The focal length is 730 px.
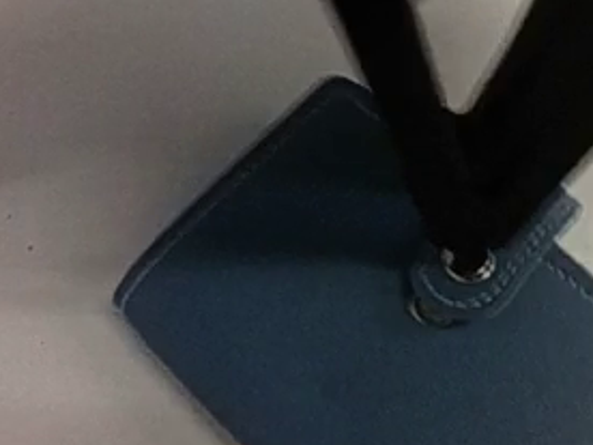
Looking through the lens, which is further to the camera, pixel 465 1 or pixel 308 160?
pixel 465 1

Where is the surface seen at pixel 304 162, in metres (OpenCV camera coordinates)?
(0.002, -0.013, 0.159)

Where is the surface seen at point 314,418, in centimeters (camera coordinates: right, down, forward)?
(0.3, 4.0, 14.6)

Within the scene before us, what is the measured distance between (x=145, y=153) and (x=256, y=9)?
1.90 inches

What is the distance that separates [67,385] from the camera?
6.81 inches

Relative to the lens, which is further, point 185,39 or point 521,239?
point 185,39

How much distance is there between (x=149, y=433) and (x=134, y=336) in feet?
0.077

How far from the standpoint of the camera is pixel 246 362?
0.495 ft

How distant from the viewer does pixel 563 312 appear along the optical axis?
0.465 feet

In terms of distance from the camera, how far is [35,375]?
0.175 metres

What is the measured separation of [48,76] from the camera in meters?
0.195

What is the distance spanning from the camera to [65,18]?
19.9 centimetres

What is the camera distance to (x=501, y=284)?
0.462ft

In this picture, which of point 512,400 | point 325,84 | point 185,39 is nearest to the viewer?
point 512,400

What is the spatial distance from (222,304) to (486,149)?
0.066m

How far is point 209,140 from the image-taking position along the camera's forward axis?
18.3 cm

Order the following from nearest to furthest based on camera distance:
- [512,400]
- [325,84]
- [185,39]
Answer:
[512,400] < [325,84] < [185,39]

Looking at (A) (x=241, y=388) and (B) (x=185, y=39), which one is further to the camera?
(B) (x=185, y=39)

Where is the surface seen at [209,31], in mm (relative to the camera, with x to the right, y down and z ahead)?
(-24, -51, 190)

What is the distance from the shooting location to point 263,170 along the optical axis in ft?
0.524

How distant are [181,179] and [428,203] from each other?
0.078m

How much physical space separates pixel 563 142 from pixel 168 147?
10.6 cm

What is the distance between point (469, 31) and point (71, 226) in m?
0.113
